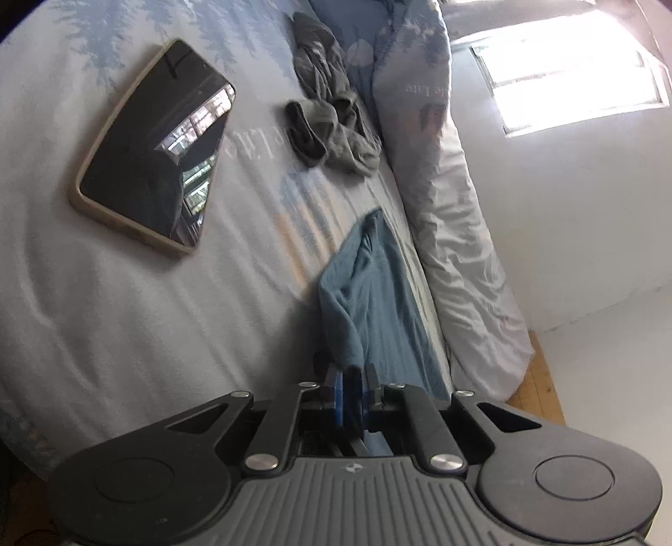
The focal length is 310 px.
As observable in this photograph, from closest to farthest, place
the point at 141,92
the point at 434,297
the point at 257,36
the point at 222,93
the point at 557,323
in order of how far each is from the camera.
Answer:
the point at 141,92 → the point at 222,93 → the point at 257,36 → the point at 434,297 → the point at 557,323

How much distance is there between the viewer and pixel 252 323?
0.616 feet

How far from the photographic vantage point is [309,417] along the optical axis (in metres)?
0.095

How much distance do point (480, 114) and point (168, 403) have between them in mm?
1495

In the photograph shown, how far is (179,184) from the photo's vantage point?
14.4 cm

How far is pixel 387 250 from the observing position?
453mm

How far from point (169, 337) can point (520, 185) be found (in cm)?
154.0

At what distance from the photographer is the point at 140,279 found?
122mm

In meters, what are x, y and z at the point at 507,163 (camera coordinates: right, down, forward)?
(0.713, -0.607, 1.239)

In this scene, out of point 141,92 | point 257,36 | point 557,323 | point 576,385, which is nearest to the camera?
point 141,92

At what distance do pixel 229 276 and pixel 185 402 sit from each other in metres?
0.080

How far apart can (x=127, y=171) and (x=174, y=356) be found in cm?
9.3

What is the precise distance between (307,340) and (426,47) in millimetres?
822

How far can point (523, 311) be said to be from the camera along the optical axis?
1592 millimetres

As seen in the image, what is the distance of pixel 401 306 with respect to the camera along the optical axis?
0.452m

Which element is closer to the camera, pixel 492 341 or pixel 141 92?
pixel 141 92

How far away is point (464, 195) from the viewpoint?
0.948m

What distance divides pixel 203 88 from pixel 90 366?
0.190 metres

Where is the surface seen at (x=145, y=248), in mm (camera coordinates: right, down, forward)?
(-101, -23, 127)

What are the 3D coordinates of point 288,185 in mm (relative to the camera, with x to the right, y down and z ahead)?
(-57, -96, 263)

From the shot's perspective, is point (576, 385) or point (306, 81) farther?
point (576, 385)

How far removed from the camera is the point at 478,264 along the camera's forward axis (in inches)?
39.65

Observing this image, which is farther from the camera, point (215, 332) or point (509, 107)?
point (509, 107)
